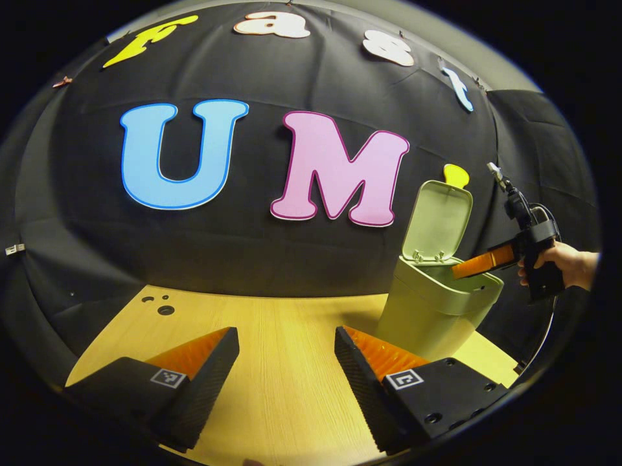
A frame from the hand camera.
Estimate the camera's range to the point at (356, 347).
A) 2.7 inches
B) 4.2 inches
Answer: B
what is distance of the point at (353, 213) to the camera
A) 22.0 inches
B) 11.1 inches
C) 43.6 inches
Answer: A
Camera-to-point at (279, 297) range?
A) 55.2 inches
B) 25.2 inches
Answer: B
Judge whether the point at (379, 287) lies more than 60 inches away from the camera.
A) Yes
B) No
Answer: B
